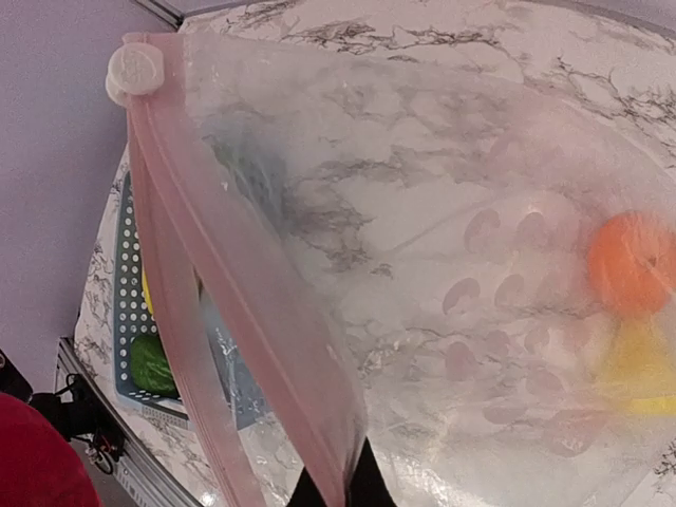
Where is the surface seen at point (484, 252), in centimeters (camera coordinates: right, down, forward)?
(12.8, 0.2, 28.2)

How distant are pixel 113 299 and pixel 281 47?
0.38 m

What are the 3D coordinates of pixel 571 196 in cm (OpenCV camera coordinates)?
(19.9, -4.4, 25.1)

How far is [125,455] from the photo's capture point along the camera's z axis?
1.574 ft

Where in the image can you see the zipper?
[243, 306]

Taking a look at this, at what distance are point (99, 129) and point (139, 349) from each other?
18.57 inches

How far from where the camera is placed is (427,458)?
0.28 m

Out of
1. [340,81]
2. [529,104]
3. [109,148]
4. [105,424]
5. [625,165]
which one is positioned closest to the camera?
[625,165]

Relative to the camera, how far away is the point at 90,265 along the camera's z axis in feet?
1.95

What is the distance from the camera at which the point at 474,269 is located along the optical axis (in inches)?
11.18

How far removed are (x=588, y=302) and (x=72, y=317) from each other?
0.86 m

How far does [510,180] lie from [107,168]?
2.298ft

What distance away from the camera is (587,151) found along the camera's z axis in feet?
0.81

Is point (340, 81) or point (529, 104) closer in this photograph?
point (529, 104)

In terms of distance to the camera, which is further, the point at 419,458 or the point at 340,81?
the point at 340,81

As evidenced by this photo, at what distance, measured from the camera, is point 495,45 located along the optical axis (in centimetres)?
29.5

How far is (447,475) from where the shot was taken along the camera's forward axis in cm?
26.4

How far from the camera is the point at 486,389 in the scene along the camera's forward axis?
26.4cm
